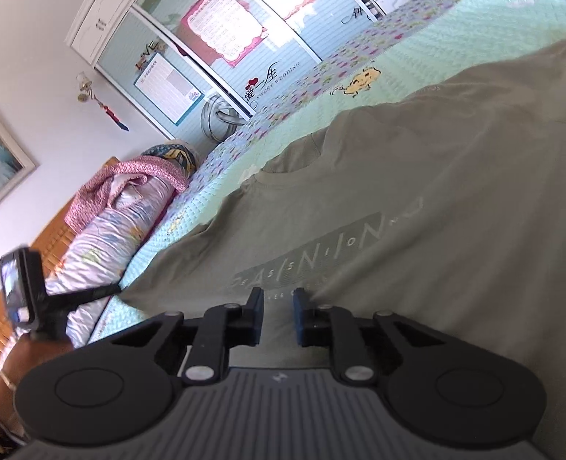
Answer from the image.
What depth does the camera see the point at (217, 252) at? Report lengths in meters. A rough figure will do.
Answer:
0.25 meters.
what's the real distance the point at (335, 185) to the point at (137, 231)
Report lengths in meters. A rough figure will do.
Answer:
1.06 meters.
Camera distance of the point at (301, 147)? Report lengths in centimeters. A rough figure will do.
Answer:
26 centimeters.
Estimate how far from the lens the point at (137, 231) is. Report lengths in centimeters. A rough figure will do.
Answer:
103 centimeters.
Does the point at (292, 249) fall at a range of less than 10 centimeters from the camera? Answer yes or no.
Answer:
No.
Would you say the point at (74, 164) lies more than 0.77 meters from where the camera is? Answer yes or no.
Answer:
Yes.
